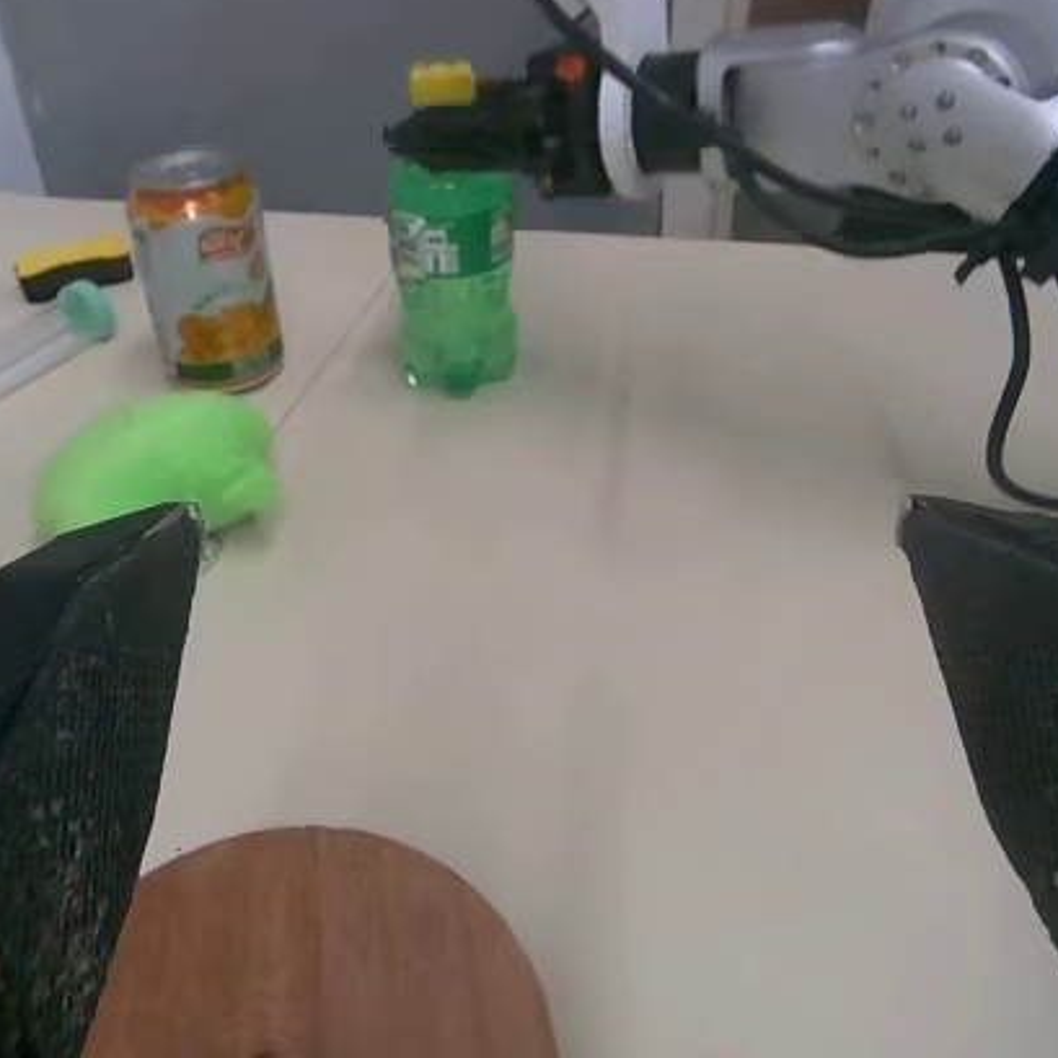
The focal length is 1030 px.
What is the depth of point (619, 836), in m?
0.306
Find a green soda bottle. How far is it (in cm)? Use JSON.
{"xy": [451, 215], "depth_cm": 45.0}
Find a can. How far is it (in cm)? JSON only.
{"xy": [192, 210], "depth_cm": 47.7}
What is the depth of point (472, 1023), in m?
0.252
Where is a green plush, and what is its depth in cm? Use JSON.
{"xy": [174, 448], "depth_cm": 41.3}
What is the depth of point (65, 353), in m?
0.571
